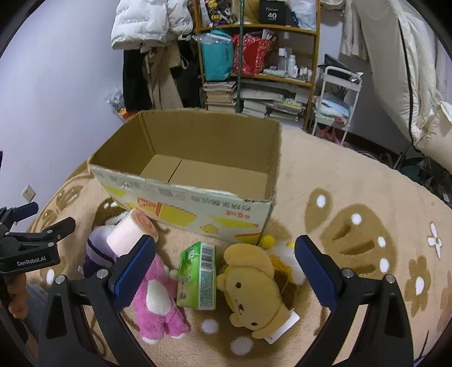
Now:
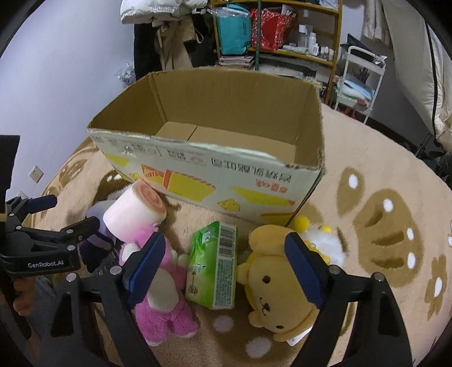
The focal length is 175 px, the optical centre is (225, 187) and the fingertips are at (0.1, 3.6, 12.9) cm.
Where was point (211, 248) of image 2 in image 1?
[195, 262]
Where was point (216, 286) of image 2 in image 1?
[200, 291]
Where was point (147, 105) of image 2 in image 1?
[138, 141]
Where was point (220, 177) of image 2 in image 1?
[199, 208]
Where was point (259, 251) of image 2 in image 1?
[232, 264]
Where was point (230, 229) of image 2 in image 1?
[209, 248]
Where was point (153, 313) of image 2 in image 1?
[151, 315]
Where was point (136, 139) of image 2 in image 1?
[134, 179]
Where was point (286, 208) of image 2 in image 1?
[253, 229]
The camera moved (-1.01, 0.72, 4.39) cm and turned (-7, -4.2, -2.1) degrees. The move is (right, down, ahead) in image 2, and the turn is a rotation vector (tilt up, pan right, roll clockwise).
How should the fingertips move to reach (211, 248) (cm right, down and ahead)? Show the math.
In image 1: (195, 262)
Lens distortion: too large to triangulate
Estimated depth ≈ 13.8 cm
Right of the camera ≈ -1.1 cm
Down from the camera ≈ 5.0 cm
Offset = (right, down, depth) − fingertips = (-1.1, 5.0, 13.8) − (0.1, 3.6, 12.9) = (-1.2, 1.4, 0.9) cm
Between the fingers? maybe
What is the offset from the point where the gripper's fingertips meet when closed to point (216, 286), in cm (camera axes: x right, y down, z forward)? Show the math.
In image 1: (200, 291)
Lens distortion: too large to triangulate
Estimated depth ≈ 11.9 cm
Right of the camera ≈ -0.7 cm
Down from the camera ≈ 7.7 cm
Offset = (right, down, depth) − fingertips = (-0.7, 7.7, 11.9) − (0.1, 3.6, 12.9) = (-0.8, 4.1, -1.0) cm
Between the fingers? no
